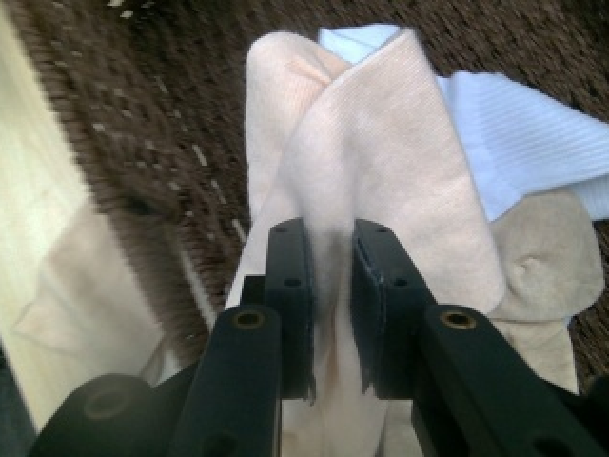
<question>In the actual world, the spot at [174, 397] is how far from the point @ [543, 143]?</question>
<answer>About 0.21 metres</answer>
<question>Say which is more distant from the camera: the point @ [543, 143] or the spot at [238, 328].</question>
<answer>The point @ [543, 143]</answer>
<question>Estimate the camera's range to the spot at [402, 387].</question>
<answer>About 0.08 metres</answer>
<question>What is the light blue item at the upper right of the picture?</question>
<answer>It is a light blue piece of ribbed fabric that looks like a sock.</answer>
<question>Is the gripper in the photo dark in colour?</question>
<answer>Yes, the gripper is dark in colour.</answer>
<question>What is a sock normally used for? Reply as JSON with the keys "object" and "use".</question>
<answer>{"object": "sock", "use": "covering the foot and keeping it warm"}</answer>
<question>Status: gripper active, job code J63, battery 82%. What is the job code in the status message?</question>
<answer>The job code is J63.</answer>
